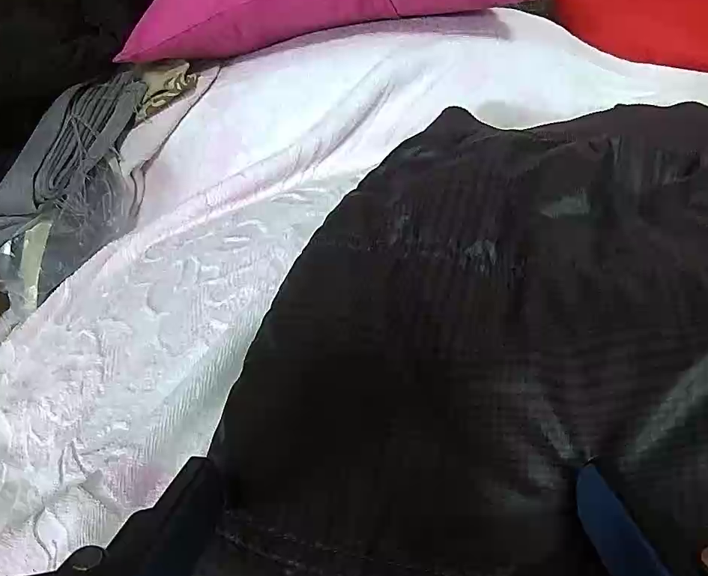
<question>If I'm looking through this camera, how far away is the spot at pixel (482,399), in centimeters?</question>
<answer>12.4 centimeters</answer>
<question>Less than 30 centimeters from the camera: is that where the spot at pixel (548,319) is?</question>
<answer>Yes</answer>
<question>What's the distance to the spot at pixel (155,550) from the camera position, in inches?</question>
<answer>2.9 inches</answer>
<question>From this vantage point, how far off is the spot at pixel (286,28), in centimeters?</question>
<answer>40.4 centimeters</answer>
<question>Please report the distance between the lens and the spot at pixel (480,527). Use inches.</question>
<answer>3.9 inches</answer>
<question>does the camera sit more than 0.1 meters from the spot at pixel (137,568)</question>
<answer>No</answer>
